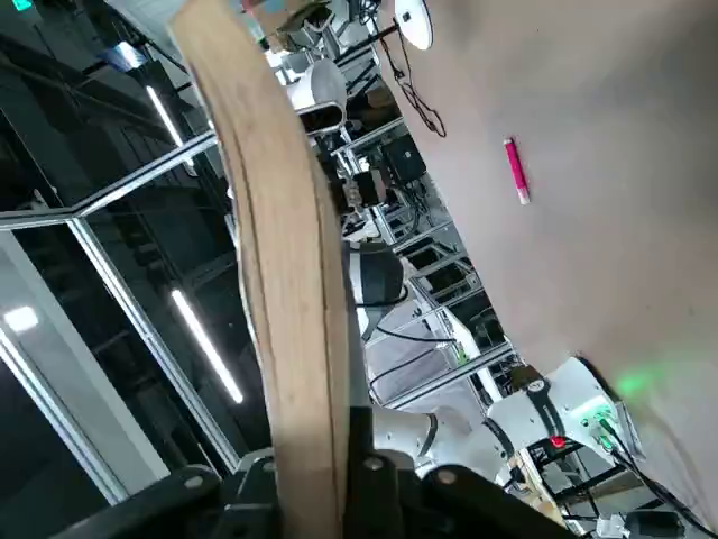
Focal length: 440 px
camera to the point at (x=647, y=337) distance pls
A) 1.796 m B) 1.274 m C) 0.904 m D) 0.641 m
D) 0.641 m

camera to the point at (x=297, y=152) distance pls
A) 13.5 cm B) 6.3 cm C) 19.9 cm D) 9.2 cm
D) 9.2 cm

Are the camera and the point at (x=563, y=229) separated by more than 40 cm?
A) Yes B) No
A) Yes

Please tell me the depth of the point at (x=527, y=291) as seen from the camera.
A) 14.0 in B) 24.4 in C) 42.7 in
C) 42.7 in

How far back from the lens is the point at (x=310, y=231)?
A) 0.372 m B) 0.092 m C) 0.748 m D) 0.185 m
B) 0.092 m

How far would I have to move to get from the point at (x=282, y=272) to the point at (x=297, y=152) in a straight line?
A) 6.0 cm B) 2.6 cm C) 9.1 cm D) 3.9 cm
B) 2.6 cm

